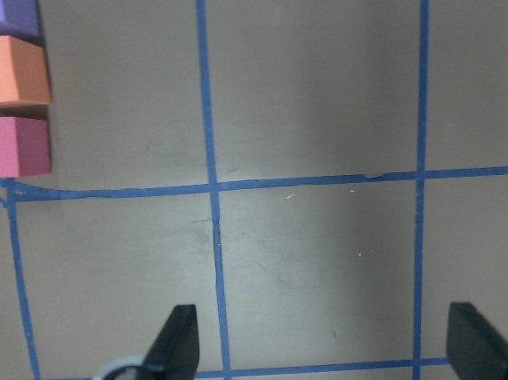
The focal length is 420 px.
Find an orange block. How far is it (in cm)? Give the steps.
Position in the image: (24, 88)
Edge pixels: (25, 42), (25, 105)
Apparent size = 105 - 42 = 63 px
Physical size: about 6.5 cm
Distance from the camera = focal length * physical size / apparent size = 420 * 6.5 / 63 = 43.3 cm
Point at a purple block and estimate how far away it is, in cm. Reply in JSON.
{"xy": [19, 18], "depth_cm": 41.3}
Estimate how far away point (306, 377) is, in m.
0.533
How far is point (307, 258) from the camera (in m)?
0.502
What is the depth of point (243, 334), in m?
0.520
